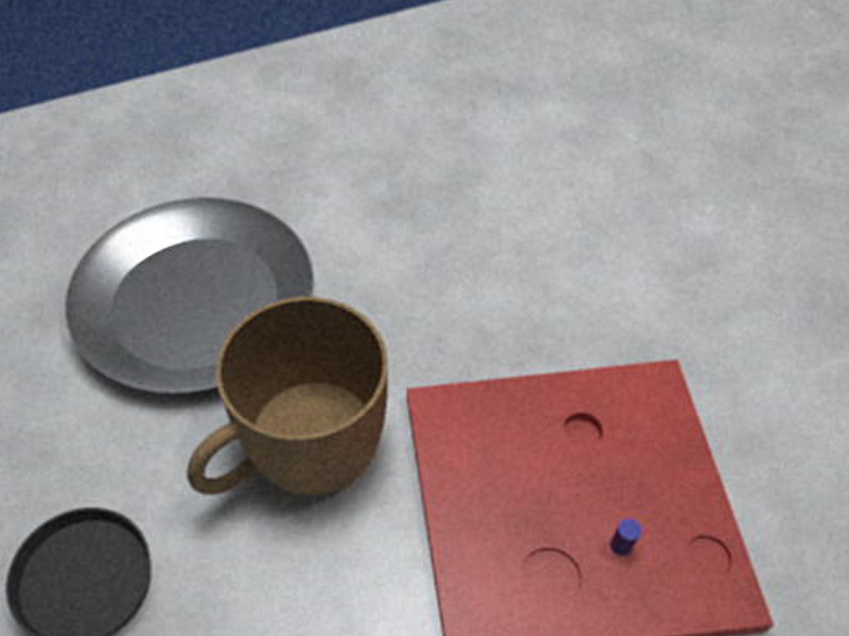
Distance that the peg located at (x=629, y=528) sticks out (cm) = 2 cm
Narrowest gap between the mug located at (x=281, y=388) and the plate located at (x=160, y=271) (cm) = 1 cm
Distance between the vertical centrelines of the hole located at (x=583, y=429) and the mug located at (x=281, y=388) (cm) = 17 cm
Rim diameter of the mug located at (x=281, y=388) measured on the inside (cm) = 9 cm
